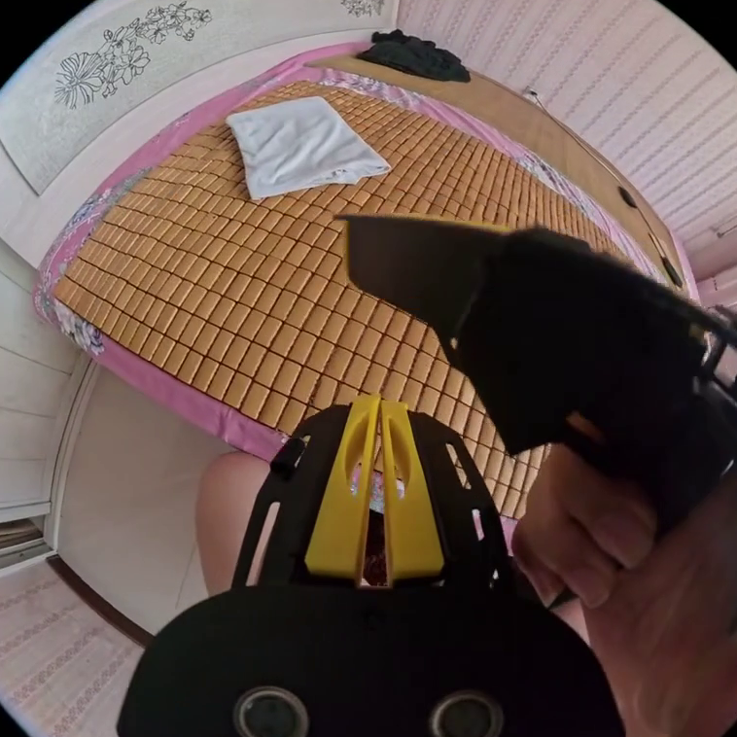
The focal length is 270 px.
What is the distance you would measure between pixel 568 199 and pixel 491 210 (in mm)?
494

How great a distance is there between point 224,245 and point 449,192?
20.45 inches

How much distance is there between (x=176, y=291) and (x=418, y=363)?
0.442 metres

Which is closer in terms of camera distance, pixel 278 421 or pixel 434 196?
pixel 278 421

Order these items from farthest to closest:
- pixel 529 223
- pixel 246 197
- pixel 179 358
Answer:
pixel 529 223 > pixel 246 197 > pixel 179 358

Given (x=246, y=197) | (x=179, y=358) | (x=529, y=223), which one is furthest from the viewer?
(x=529, y=223)

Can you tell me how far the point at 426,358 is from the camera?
447 mm

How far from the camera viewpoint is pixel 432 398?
430mm

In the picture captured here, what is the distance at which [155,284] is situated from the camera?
40.8 cm

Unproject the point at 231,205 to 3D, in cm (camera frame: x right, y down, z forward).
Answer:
(-28.0, -33.9, 47.5)

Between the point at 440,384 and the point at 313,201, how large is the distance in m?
0.444

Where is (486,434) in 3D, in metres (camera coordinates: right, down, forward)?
(0.201, 0.109, 0.428)

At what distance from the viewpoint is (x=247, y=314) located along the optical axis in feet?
1.387

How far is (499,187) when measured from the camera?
2.096ft

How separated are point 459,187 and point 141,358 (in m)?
0.782

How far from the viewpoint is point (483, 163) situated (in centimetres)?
66.2

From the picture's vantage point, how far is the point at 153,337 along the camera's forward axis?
1.265 ft

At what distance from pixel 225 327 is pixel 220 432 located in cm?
16.9

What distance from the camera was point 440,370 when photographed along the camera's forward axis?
44.5 cm

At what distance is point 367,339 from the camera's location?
17.29 inches

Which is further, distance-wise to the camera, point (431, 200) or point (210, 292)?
point (431, 200)

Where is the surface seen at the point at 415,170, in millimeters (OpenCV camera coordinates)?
(110, -499, 587)

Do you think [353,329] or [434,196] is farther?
[434,196]
